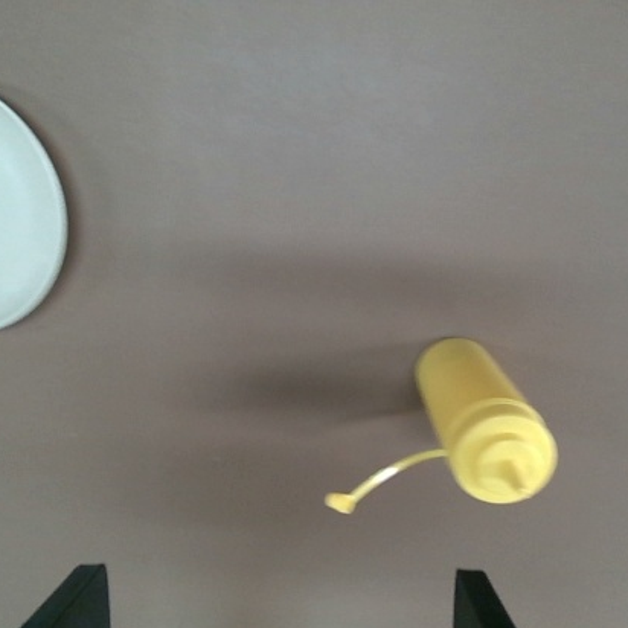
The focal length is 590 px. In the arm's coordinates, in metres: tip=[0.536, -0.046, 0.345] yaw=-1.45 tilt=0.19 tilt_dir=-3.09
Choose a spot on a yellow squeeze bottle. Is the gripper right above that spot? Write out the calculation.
Yellow squeeze bottle: at (496, 441)
Going straight down, the gripper lands at: (312, 316)
Offset right in the picture ≈ 0.112 m
Offset up in the picture ≈ -0.041 m
Picture right, in the arm's axes = (cos(yaw), sin(yaw)) = (cos(-1.45), sin(-1.45)) = (0.121, -0.993)
Picture up, in the arm's axes = (-sin(yaw), cos(yaw)) = (0.993, 0.121)
Move = offset right · picture right + offset up · picture up = 0.112 · (0.121, -0.993) + (-0.041) · (0.993, 0.121) = (-0.027, -0.116) m
Target = tip + move = (0.536, -0.046) + (-0.027, -0.116) = (0.509, -0.162) m
Distance to move = √((-0.027)² + (-0.116)²) = 0.119 m
Lined up (within 0.02 m)? 0.119 ≥ 0.02, so no
